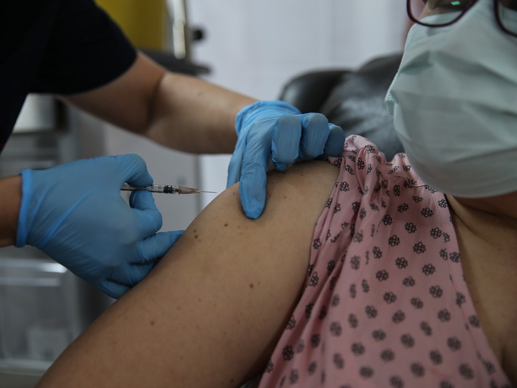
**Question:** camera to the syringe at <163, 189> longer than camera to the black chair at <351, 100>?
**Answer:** no

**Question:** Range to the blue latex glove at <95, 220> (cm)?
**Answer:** Roughly 71.0 cm.

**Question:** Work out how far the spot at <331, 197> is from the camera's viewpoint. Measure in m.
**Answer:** Roughly 0.700 m from the viewpoint.

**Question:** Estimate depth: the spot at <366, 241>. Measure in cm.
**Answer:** Estimated at 67.7 cm.

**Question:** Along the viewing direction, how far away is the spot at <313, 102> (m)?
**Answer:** Looks like 1.137 m.

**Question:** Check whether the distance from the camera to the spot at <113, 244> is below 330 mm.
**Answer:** no

